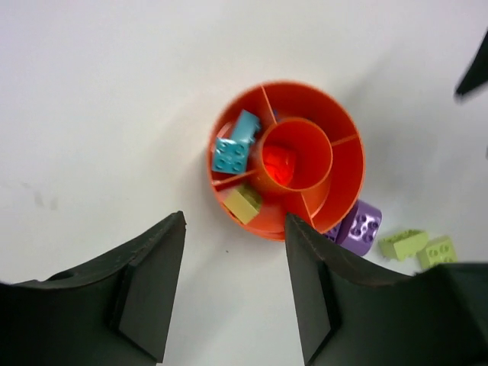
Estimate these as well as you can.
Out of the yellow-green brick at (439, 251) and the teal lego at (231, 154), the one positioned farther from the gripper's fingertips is the yellow-green brick.
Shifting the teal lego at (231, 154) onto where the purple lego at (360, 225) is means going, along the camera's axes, 0.142 meters to the right, 0.074 meters down and 0.055 meters forward.
